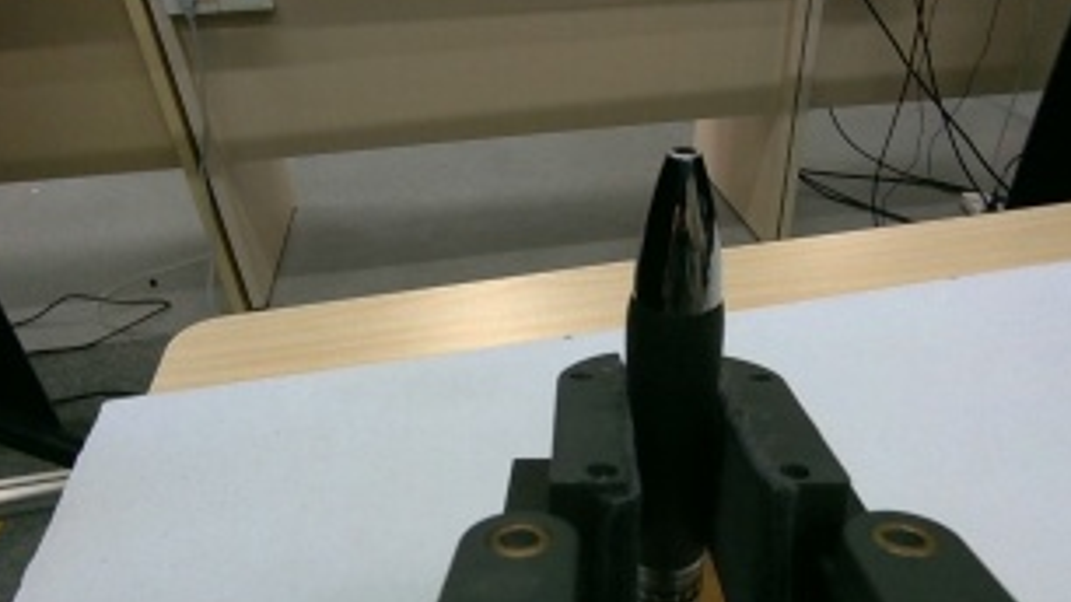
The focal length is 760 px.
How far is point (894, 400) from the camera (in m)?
0.314
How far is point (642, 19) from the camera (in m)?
1.475
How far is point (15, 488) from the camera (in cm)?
123.8
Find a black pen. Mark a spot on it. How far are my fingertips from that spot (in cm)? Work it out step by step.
Where the fingertips would meet: at (669, 411), depth: about 11.2 cm
Black pen: at (677, 309), depth: about 9.2 cm
Ahead = object depth - fingertip depth = 9.2 - 11.2 = -2.0 cm
Right of the fingertips: about -0.1 cm
Down from the fingertips: about -1.4 cm
Total distance = sqrt(ahead^2 + right^2 + down^2) = sqrt((-2.0)^2 + (-0.1)^2 + (-1.4)^2) = 2.4 cm
